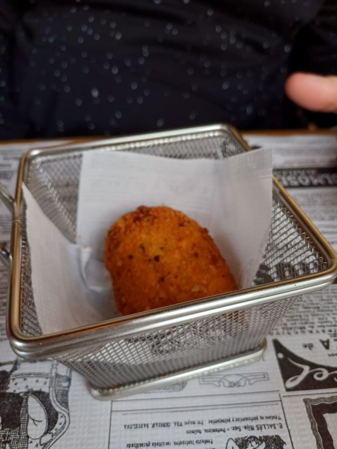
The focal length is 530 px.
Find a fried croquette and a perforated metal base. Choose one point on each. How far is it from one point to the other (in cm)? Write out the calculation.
Fried croquette: at (162, 261), depth ~ 21.2 cm
Perforated metal base: at (177, 375), depth ~ 20.2 cm
Offset in the image plane ~ 4.4 cm
Depth offset = 21.2 - 20.2 = 1.0 cm
Straight-line distance = sqrt(offset in the image plane**2 + depth offset**2) = sqrt(4.4**2 + 1.0**2) = 4.5 cm
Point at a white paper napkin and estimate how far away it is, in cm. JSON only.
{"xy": [127, 190], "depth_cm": 24.4}
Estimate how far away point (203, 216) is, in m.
0.247
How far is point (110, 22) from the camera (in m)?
0.274
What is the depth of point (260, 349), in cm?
20.9
